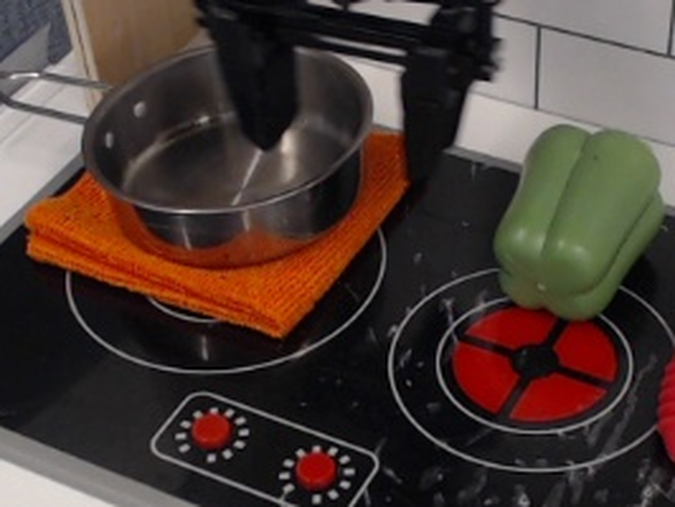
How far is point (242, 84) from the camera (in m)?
0.49
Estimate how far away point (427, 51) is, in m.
0.46
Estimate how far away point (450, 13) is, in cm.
46.5
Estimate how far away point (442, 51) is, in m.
0.46
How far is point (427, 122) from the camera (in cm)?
47.6
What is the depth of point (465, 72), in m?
0.47
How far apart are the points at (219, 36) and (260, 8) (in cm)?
1.5
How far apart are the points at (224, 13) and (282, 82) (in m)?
0.04
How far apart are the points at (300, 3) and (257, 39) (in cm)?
1.8
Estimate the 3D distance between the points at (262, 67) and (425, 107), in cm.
5.8
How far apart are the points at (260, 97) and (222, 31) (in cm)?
2.5
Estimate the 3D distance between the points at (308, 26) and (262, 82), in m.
0.03
